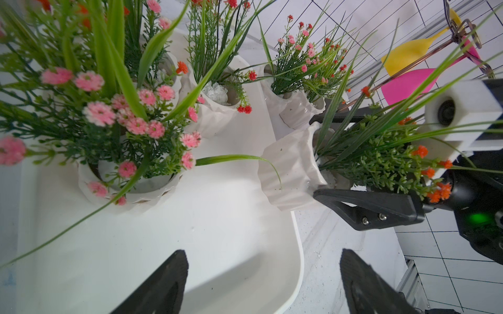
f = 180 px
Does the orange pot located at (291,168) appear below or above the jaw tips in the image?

above

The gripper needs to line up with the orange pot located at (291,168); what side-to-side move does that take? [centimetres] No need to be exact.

3 to the right

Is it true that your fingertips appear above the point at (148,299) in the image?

yes

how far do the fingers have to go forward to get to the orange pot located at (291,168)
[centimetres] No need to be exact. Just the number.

10

